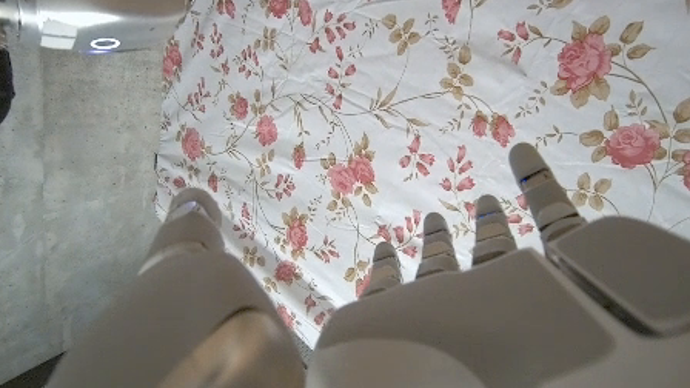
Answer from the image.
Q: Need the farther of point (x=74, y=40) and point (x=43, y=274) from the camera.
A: It's point (x=43, y=274).
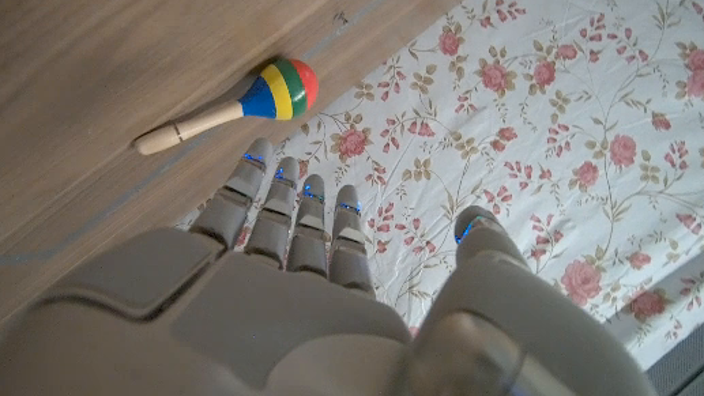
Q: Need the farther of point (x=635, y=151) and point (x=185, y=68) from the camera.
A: It's point (x=635, y=151).
